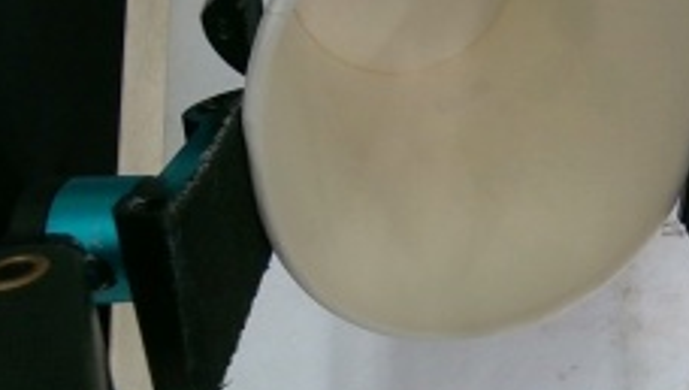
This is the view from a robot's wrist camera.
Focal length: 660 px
Depth reading at the cup located at (469, 107)?
0.143 m
Seen from the camera, which is farther off, pixel (442, 143) or pixel (128, 210)?
Pixel (442, 143)
What's the camera's distance to pixel (225, 255)?
0.086 m
Please estimate how far the cup located at (469, 107) lies from pixel (545, 128).
0.021 m
From this vantage point, how far off is pixel (22, 255)?
0.076 m
Please report the distance between the lens and pixel (518, 261).
0.113 m
How far does pixel (469, 146) lie from the point of view of this shot?
0.135 m
Estimate the distance between the camera and pixel (545, 128).
0.127 m
